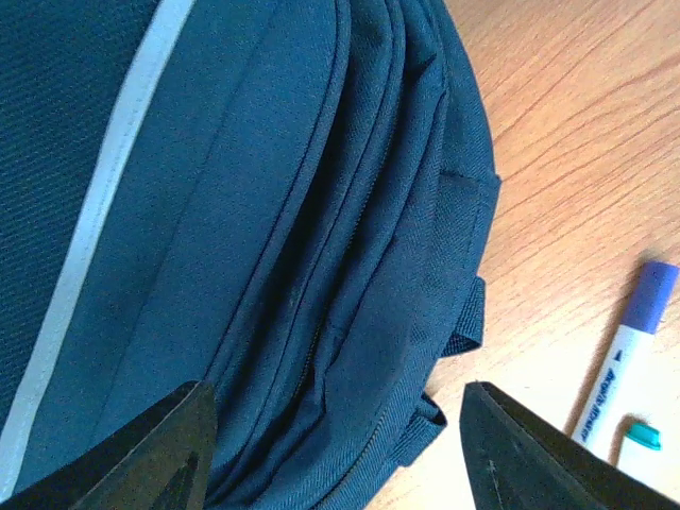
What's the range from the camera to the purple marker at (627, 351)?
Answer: Around 174 millimetres.
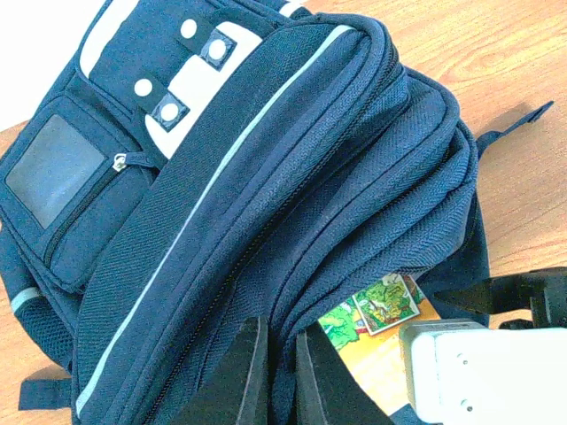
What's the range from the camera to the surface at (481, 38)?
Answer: Around 404 millimetres.
